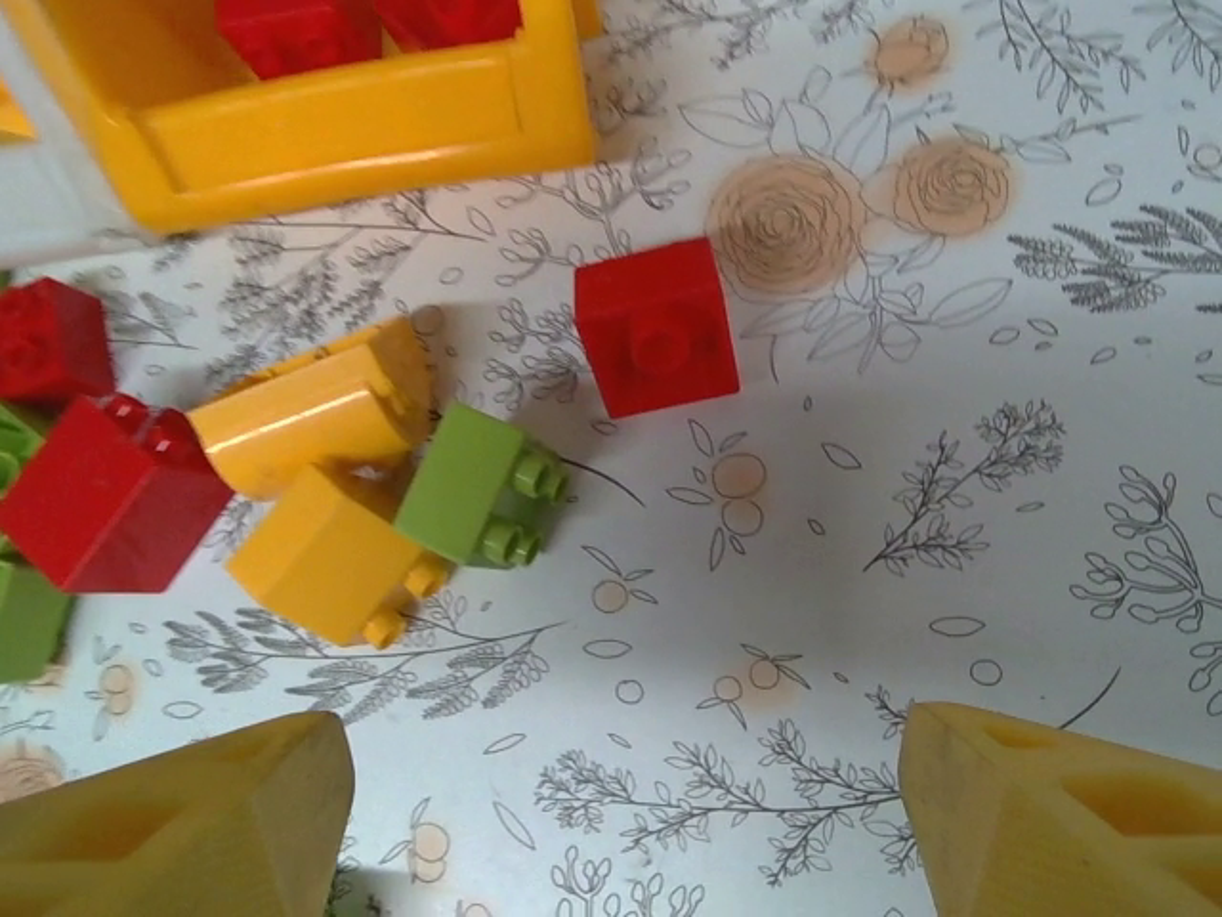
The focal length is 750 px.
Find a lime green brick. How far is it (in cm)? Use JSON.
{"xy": [485, 488], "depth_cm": 15.9}
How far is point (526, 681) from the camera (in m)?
0.181
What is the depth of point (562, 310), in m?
0.197
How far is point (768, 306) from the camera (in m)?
0.186
